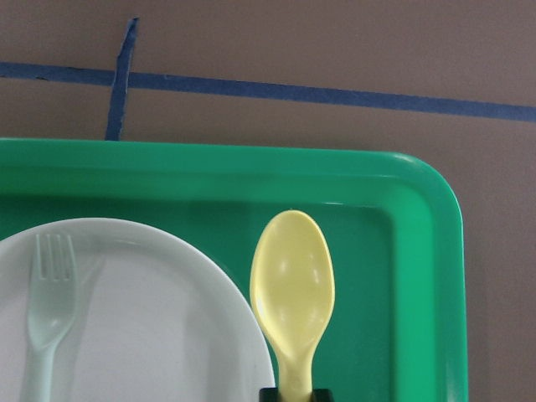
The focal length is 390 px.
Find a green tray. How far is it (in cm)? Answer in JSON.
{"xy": [418, 180], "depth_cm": 20.1}
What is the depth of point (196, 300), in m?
0.206
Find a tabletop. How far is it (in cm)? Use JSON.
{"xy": [293, 42], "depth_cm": 24.2}
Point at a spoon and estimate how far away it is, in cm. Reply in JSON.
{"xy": [293, 289], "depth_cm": 15.5}
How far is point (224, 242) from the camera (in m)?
0.221
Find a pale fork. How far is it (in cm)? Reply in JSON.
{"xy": [49, 310], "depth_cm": 20.1}
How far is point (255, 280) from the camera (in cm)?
15.7
